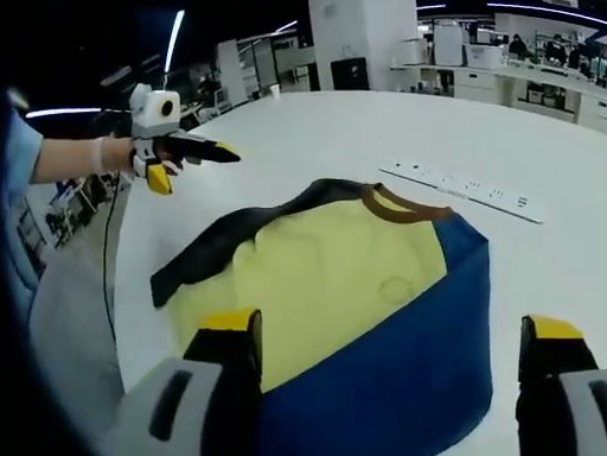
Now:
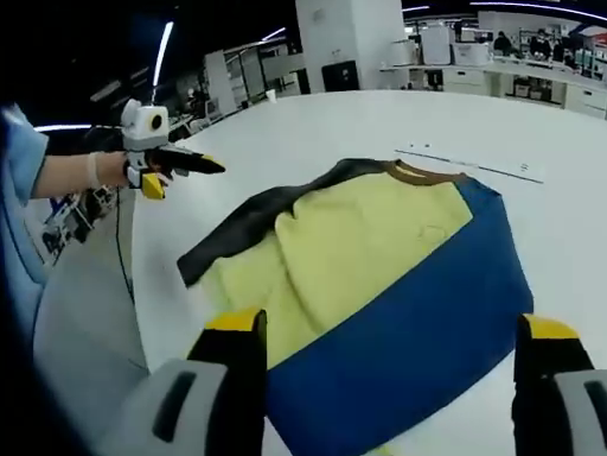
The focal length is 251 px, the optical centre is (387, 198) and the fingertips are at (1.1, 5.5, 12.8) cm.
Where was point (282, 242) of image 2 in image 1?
[237, 279]
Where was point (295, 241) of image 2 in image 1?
[251, 278]
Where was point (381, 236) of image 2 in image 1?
[341, 282]
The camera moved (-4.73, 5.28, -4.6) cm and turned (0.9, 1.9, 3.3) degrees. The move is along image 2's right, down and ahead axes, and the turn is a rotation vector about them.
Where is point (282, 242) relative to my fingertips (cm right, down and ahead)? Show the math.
In image 1: (237, 279)
Lens distortion: too large to triangulate
Estimated depth ≈ 27.5 cm
Right of the camera ≈ -12.4 cm
Down from the camera ≈ 5.3 cm
Offset = (right, down, depth) − fingertips = (-12.4, 5.3, 27.5) − (1.1, 5.5, 12.8) = (-13.5, -0.2, 14.7) cm
Would closing now pinch that exact spot? no
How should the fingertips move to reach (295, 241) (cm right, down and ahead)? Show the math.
In image 1: (251, 278)
Lens distortion: too large to triangulate
Estimated depth ≈ 28.0 cm
Right of the camera ≈ -10.8 cm
Down from the camera ≈ 5.2 cm
Offset = (right, down, depth) − fingertips = (-10.8, 5.2, 28.0) − (1.1, 5.5, 12.8) = (-11.9, -0.3, 15.2) cm
Would closing now pinch that exact spot? no
